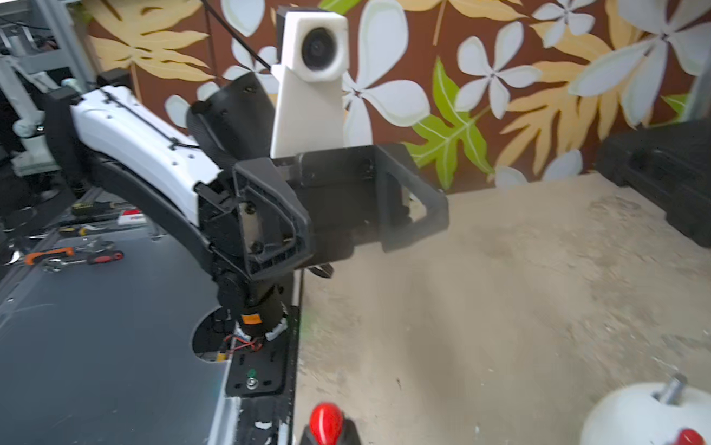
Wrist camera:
- whats closer to the camera pixel (x=460, y=128) or pixel (x=488, y=313)
[A] pixel (x=460, y=128)
[B] pixel (x=488, y=313)
- B
- In this picture, how far from the camera is pixel (x=257, y=36)?
[A] 115 cm
[B] 58 cm
- B
- What is the distance between the camera and pixel (x=31, y=44)?
[A] 16 cm
[B] 68 cm
[C] 32 cm
[D] 141 cm
- B
